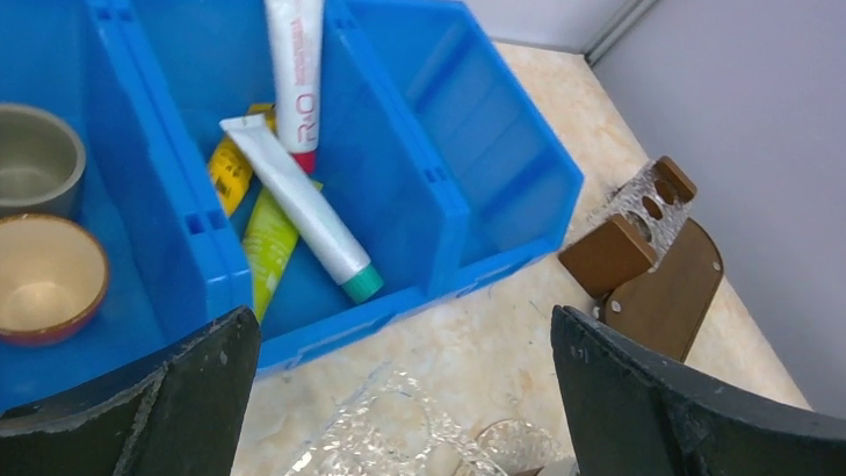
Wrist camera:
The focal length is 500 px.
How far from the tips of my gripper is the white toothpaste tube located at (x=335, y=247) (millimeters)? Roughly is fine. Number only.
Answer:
216
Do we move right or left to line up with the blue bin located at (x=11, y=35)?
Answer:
left
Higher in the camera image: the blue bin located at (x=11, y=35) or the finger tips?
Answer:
the blue bin located at (x=11, y=35)
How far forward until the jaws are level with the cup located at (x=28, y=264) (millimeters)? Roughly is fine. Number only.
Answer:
71
